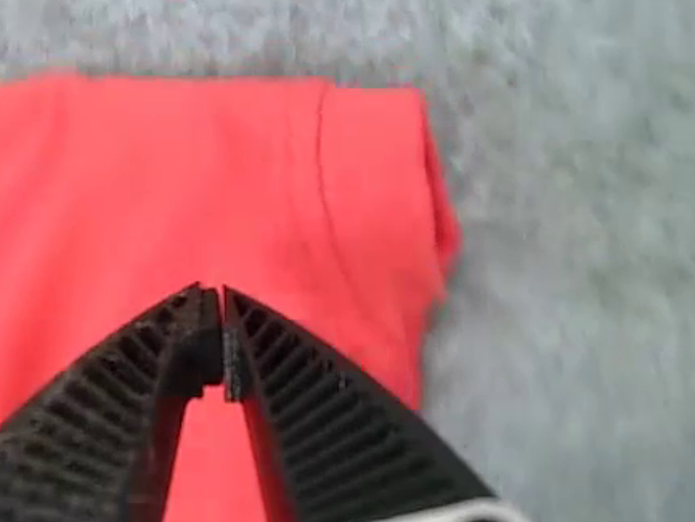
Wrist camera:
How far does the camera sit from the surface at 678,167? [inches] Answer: 7.3 in.
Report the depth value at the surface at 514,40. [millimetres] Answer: 176 mm.
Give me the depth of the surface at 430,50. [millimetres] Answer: 174 mm.
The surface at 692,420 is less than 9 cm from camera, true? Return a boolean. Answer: False
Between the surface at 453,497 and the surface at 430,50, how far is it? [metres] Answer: 0.115 m.
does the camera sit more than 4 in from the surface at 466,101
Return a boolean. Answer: True
